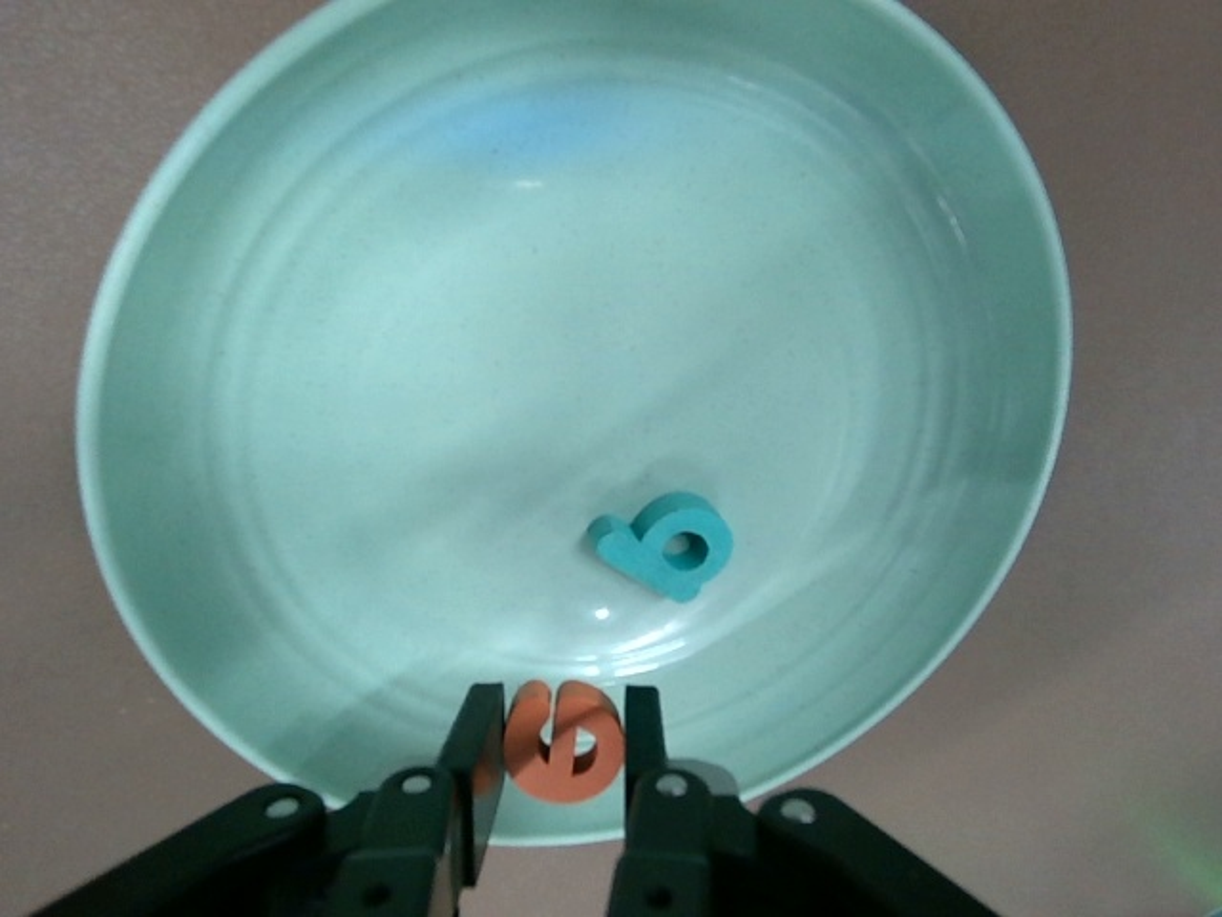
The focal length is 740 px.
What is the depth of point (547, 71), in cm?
12.7
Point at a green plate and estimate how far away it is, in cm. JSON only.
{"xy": [268, 381], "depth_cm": 14.4}
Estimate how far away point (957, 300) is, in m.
0.16
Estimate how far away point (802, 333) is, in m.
0.17
